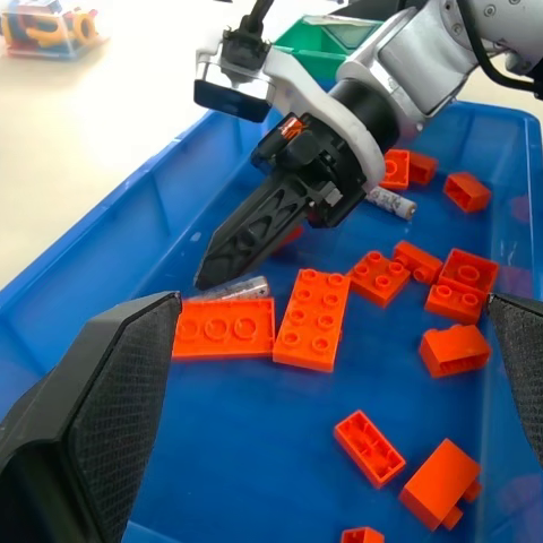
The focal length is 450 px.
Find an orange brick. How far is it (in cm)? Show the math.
Position in the image: (308, 339)
Endpoints: (285, 313), (340, 324)
Size in the image = sqrt((340 - 285)^2 + (324 - 313)^2) = 56 px
True size: about 2.9 cm
Distance = focal length * true size / size in the image = 450 * 2.9 / 56 = 23.3 cm
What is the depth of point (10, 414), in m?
0.060
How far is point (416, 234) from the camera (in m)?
0.307
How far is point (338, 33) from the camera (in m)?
0.455
